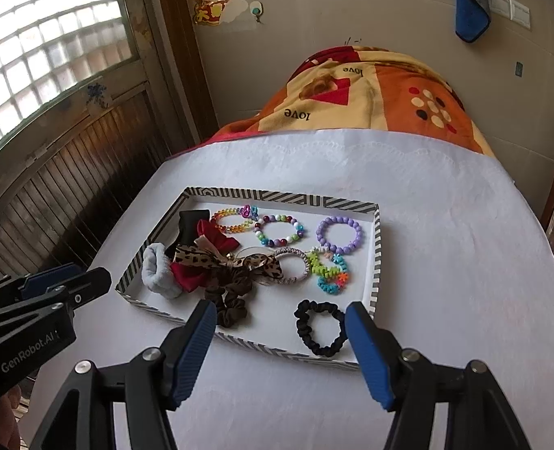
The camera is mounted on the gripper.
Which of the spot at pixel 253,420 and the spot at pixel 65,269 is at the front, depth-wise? spot at pixel 65,269
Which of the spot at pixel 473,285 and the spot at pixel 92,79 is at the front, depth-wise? spot at pixel 473,285
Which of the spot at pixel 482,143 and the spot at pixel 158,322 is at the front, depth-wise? spot at pixel 158,322
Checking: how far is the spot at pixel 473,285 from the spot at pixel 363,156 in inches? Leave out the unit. 10.9
